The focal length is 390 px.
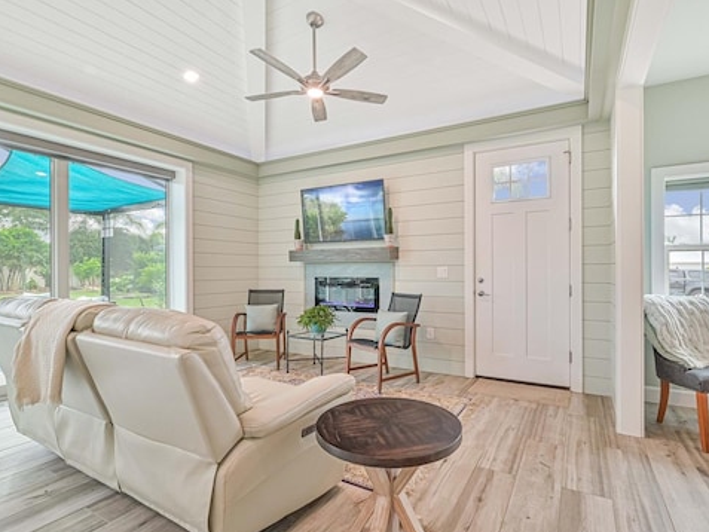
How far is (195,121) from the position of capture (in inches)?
178

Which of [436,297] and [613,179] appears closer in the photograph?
[613,179]

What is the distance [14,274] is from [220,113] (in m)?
2.58

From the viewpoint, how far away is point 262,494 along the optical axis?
160 cm

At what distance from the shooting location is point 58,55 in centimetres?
327

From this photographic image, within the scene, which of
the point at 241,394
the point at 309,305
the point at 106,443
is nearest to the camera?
the point at 241,394

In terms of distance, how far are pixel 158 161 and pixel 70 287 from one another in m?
1.59

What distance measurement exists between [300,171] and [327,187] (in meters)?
0.61

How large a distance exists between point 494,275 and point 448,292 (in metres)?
0.53

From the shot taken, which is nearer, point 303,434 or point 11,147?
point 303,434

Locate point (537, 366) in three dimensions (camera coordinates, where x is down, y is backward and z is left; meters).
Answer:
(0.98, -3.68, -1.79)

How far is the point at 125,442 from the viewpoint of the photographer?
182 centimetres

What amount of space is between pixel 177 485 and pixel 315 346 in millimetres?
3452

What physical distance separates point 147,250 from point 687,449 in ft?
17.1

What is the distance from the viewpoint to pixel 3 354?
237cm

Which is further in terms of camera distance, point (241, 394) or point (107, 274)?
point (107, 274)

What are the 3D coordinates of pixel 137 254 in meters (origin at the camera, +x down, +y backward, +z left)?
(-0.12, -4.47, 2.46)

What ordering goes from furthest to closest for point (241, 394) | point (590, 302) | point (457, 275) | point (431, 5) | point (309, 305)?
point (309, 305), point (457, 275), point (590, 302), point (431, 5), point (241, 394)

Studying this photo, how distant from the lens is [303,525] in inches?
68.1

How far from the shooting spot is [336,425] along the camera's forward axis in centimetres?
151

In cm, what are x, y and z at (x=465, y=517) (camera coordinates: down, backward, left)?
(118, -175, -52)

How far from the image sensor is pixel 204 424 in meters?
1.41

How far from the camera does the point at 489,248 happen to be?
394 centimetres
